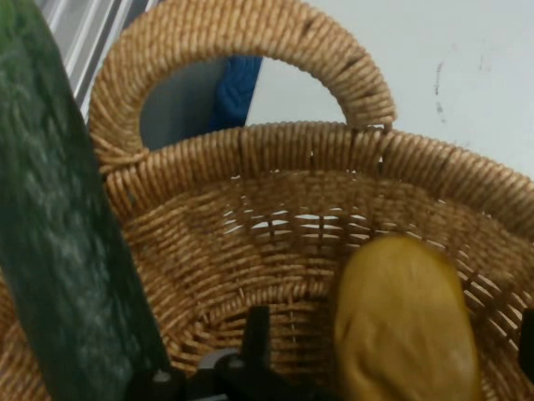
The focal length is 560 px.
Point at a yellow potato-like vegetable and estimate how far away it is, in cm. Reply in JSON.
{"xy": [405, 324], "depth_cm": 18.3}
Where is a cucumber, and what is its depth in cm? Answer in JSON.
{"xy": [57, 278], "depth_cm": 16.6}
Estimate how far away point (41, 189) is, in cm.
16.9
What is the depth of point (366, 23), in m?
0.339
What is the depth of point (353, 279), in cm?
19.3
